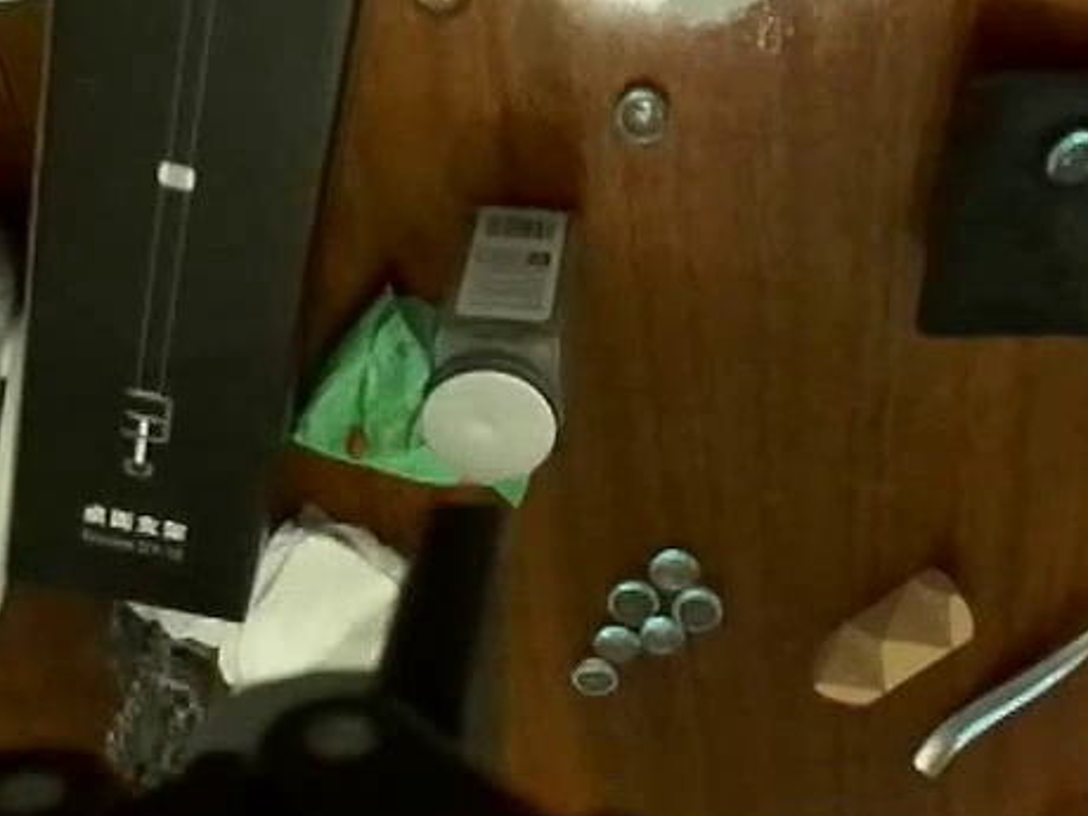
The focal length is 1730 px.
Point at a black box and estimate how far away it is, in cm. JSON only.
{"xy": [221, 46], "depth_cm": 50.5}
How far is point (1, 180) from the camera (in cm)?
60.5
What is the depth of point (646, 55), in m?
0.572
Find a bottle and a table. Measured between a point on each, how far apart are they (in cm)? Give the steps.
Bottle: at (507, 337), depth ≈ 53.7 cm
Table: at (767, 424), depth ≈ 65.8 cm
Difference in the image plane ≈ 9.5 cm
Depth difference = 65.8 - 53.7 = 12.1 cm
Straight-line distance = √(difference in the image plane² + depth difference²) = √(9.5² + 12.1²) = 15.4 cm
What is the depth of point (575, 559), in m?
0.701
